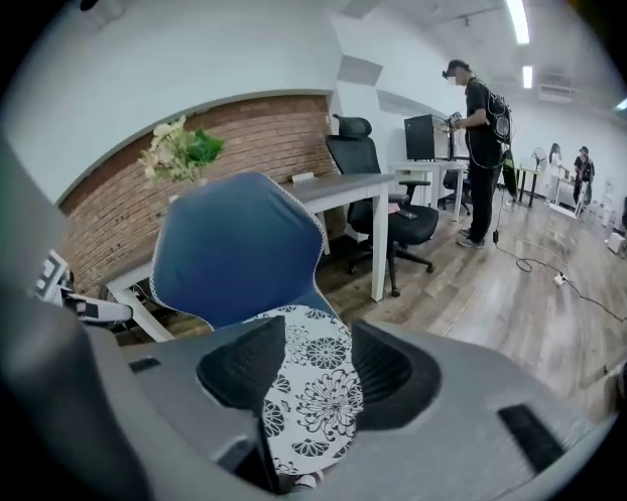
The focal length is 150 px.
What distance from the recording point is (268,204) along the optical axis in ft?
1.19

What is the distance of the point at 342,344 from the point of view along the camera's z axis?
1.034 feet

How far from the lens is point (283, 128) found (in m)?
0.97

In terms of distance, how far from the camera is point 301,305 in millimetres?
436

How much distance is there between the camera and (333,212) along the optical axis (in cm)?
144.7

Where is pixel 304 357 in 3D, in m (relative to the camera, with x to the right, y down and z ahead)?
(-0.020, 0.243, 0.309)

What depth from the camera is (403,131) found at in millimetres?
1315

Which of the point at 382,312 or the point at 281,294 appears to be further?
the point at 382,312

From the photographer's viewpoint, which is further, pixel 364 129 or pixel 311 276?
pixel 364 129

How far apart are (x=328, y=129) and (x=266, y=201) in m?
1.19

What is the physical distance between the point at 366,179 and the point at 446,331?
0.89 m

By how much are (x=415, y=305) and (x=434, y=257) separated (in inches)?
23.16

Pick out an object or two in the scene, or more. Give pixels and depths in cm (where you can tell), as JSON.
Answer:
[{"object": "black office chair", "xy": [354, 155], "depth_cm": 91.4}, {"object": "cushion", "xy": [317, 384], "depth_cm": 25.4}, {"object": "standing person", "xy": [482, 122]}]

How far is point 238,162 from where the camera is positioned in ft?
3.15

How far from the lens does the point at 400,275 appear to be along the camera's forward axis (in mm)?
1038

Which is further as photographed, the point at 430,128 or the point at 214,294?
the point at 430,128

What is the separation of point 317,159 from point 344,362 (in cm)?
134.3

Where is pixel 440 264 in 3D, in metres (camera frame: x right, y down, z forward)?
(1.024, 0.125, 1.022)
